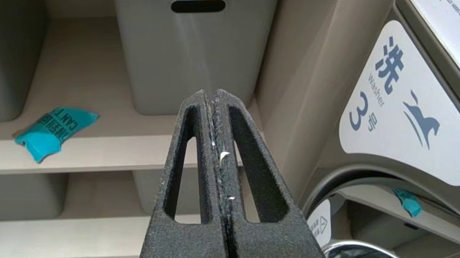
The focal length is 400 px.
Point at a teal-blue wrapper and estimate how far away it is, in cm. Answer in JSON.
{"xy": [43, 138], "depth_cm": 70.8}
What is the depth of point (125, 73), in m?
0.850
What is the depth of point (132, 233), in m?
1.036
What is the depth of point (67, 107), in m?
0.786
